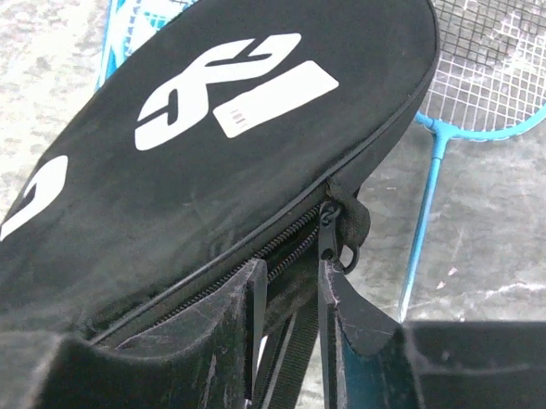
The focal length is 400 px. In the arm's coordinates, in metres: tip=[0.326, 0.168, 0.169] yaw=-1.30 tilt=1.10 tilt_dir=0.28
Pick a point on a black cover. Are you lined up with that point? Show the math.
Black cover: pixel (165, 212)
Where the gripper would land if lowered vertically: (303, 294)
Offset right in the picture ≈ -0.061 m
Offset up in the picture ≈ 0.029 m
Picture right, in the arm's axes = (cos(yaw), sin(yaw)) = (cos(-1.30), sin(-1.30)) = (0.267, -0.964)
Picture up, in the arm's axes = (-sin(yaw), cos(yaw)) = (0.964, 0.267)
Move = offset right × picture right + offset up × picture up = -0.061 × (0.267, -0.964) + 0.029 × (0.964, 0.267) = (0.012, 0.067) m
New position = tip + move = (0.326, 0.168) + (0.012, 0.067) = (0.338, 0.235) m
Length of the move = √(0.012² + 0.067²) = 0.068 m
Lined up (within 0.02 m)? 0.068 ≥ 0.02, so no
